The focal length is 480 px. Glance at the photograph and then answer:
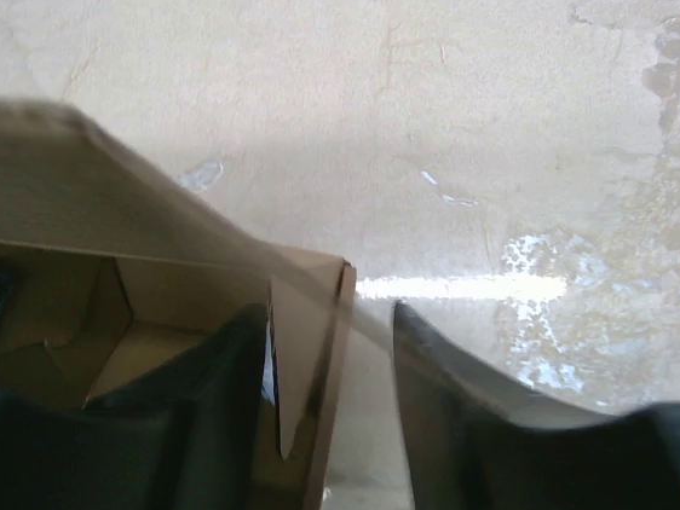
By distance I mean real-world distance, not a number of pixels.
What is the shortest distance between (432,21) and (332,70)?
0.060 m

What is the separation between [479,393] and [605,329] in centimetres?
17.4

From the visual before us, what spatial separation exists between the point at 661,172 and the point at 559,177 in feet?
0.161

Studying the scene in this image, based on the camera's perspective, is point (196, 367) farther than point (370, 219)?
No

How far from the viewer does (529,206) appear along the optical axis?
233 millimetres

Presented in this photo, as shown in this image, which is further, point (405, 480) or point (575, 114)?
point (575, 114)

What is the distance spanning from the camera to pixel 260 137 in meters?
0.246

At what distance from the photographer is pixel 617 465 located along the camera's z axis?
3.8 centimetres

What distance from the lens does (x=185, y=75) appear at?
0.254 metres

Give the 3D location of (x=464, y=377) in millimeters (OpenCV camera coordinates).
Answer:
(23, 23, 88)

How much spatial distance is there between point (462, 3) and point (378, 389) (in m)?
0.206

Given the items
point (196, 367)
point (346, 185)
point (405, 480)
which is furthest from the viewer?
point (346, 185)

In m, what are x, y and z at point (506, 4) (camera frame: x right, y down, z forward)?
(0.088, -0.133, 0.252)

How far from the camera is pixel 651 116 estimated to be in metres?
0.238

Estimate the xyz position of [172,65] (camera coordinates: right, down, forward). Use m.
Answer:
(-0.091, -0.102, 0.255)

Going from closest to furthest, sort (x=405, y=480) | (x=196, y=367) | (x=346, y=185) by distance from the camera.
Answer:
1. (x=196, y=367)
2. (x=405, y=480)
3. (x=346, y=185)

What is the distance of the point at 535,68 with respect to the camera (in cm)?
24.5

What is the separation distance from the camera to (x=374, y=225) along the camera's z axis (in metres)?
0.235

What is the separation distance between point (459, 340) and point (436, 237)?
5.0 cm

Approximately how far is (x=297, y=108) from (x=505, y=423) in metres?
0.219

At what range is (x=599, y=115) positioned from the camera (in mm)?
239

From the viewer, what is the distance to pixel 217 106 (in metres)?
0.250

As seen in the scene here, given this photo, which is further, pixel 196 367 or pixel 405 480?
pixel 405 480
